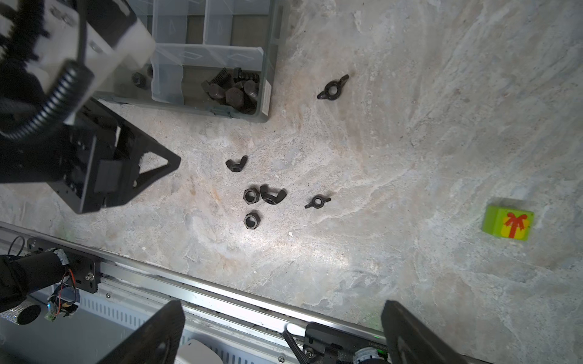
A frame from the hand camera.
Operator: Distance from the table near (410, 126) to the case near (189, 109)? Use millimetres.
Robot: approx 286 millimeters
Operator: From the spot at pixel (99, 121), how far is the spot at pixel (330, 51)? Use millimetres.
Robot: It's about 257 millimeters.
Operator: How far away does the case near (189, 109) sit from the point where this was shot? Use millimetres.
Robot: Somewhere near 278 millimeters.
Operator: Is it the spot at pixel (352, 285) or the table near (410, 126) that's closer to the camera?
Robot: It looks like the table near (410, 126) is nearer.
